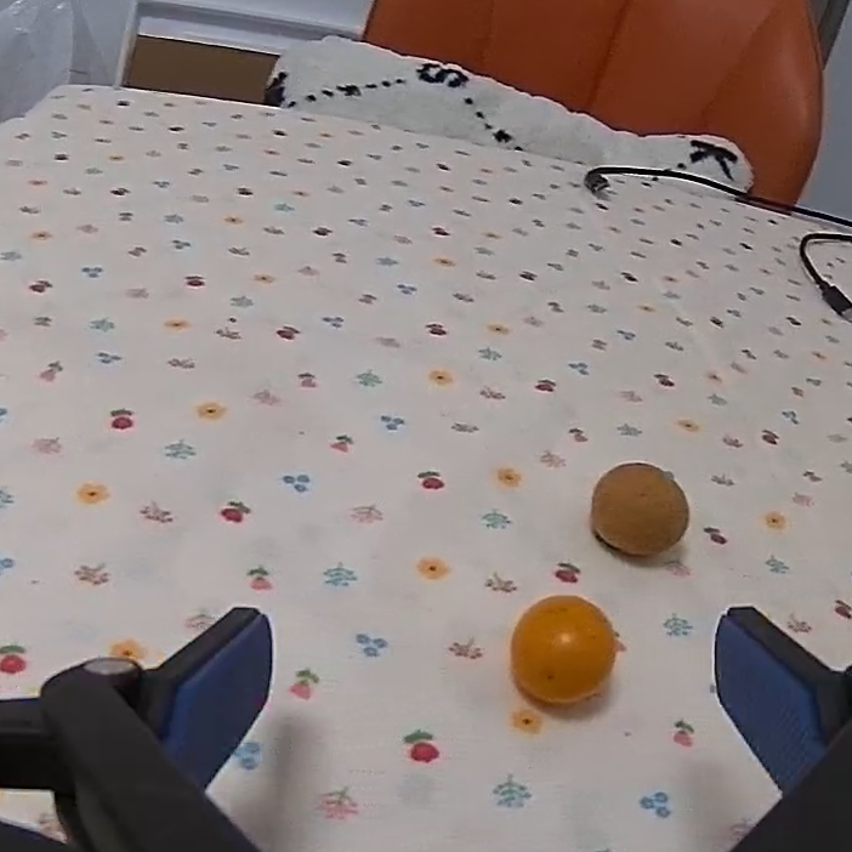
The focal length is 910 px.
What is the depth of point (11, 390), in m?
0.23
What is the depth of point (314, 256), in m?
0.35
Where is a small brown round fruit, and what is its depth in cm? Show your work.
Position in the image: (637, 516)
Edge pixels: (594, 488), (683, 532)
Apparent size = √((683 - 594)² + (532 - 488)²) = 99 px
Physical size ≈ 2.8 cm
Depth = focal length · physical size / apparent size = 910 · 2.8 / 99 = 25.7 cm
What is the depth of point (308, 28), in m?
1.55
